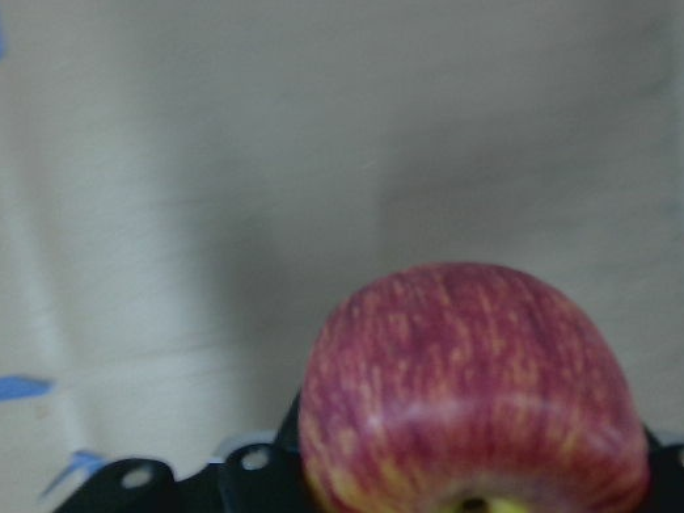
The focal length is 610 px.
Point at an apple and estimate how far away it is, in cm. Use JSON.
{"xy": [464, 391], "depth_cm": 10.2}
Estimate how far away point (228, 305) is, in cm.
23.1
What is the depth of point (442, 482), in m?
0.102
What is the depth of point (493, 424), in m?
0.101
